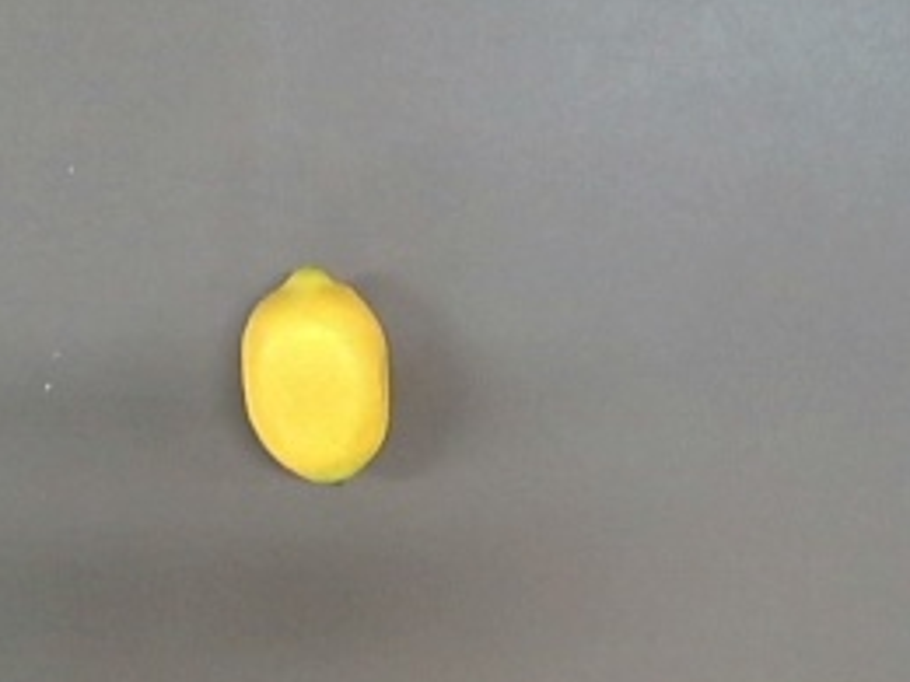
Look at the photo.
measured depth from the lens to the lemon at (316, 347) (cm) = 54.4
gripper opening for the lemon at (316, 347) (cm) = 5.9
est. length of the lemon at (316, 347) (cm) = 8.8
